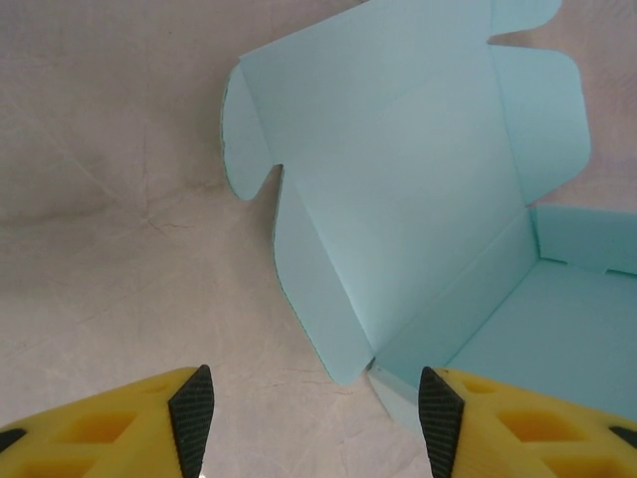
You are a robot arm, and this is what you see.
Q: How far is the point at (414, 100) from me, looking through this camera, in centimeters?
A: approx. 18.2 cm
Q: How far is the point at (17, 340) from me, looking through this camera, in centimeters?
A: approx. 10.9 cm
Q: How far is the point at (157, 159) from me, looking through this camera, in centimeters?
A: approx. 12.4 cm
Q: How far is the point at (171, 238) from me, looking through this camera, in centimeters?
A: approx. 13.0 cm
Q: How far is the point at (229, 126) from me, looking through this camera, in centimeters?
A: approx. 13.1 cm
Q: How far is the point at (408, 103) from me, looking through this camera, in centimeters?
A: approx. 18.1 cm
